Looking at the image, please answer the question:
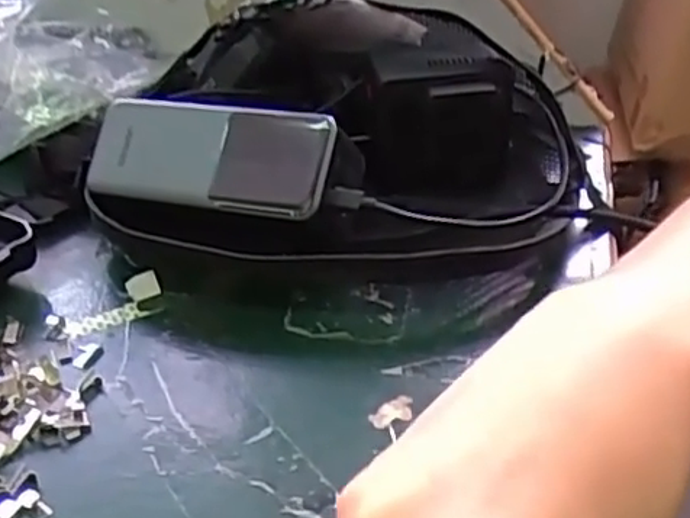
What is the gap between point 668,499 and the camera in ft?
0.593

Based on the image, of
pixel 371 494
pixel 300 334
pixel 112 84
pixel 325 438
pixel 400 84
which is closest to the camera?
pixel 371 494

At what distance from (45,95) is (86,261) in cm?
13.3

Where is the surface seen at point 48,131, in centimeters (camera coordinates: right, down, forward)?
(-17.3, -7.4, 49.9)

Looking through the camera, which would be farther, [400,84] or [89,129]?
[89,129]

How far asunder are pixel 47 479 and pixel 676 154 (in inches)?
49.63

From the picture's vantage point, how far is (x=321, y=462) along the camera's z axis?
32.4 centimetres

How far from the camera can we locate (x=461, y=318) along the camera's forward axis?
399 millimetres

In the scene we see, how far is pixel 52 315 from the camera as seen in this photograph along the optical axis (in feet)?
1.325

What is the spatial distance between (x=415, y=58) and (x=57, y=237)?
8.73 inches

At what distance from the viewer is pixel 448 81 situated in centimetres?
45.1

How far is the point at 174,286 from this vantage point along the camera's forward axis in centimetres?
42.2

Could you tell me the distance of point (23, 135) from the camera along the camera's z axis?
50.1 cm

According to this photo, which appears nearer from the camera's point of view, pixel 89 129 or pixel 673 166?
pixel 89 129

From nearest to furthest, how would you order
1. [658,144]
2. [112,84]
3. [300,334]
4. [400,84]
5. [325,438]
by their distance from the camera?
1. [325,438]
2. [300,334]
3. [400,84]
4. [112,84]
5. [658,144]

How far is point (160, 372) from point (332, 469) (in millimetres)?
95

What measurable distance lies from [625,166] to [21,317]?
119.5 centimetres

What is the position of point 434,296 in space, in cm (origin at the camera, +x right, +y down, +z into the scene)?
(4.3, 1.8, 40.4)

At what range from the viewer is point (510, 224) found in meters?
0.418

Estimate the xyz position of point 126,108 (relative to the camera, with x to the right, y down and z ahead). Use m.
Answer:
(-0.113, -0.078, 0.443)

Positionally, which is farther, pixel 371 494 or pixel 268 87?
pixel 268 87

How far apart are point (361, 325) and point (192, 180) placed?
109mm

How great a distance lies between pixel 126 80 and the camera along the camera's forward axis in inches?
20.68
